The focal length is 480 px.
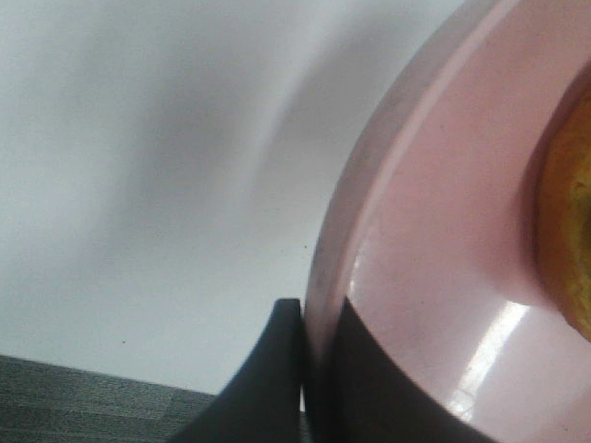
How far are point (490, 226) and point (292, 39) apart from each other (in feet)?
0.347

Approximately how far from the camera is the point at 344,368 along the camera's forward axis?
0.287 feet

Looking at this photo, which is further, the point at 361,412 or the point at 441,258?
the point at 441,258

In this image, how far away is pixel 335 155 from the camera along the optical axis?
21.2cm

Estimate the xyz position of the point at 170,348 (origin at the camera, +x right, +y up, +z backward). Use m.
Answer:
(-0.051, -0.052, -0.201)

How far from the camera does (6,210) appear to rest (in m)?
0.155

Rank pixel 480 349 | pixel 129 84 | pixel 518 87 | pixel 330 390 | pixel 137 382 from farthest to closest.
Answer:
1. pixel 137 382
2. pixel 129 84
3. pixel 480 349
4. pixel 518 87
5. pixel 330 390

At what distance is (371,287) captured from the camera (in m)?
0.117

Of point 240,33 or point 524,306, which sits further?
point 240,33

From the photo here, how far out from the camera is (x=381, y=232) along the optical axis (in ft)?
0.377

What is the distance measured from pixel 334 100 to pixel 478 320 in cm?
10.9

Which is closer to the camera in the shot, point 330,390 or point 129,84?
point 330,390

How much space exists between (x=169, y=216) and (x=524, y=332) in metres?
0.126

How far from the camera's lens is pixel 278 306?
0.111 m

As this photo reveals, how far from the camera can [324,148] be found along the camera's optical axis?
0.682ft

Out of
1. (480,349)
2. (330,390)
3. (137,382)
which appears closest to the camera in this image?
(330,390)

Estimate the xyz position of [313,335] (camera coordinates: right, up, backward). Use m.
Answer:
(0.004, -0.023, -0.100)

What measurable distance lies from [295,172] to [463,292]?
9.4 centimetres

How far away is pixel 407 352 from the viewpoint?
0.127m

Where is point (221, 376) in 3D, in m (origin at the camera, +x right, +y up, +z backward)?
(-0.033, -0.068, -0.218)

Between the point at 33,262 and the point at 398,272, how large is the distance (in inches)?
4.78

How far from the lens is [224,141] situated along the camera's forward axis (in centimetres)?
18.4

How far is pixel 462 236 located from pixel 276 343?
0.202 feet
